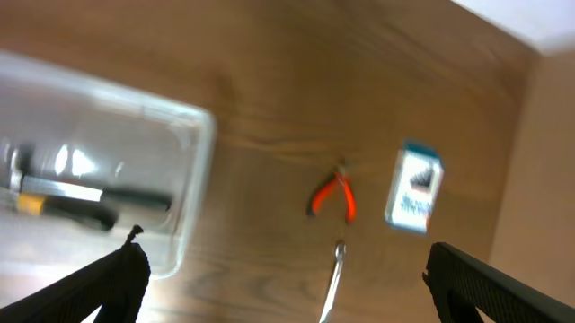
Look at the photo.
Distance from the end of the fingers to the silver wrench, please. Around 41.3 centimetres
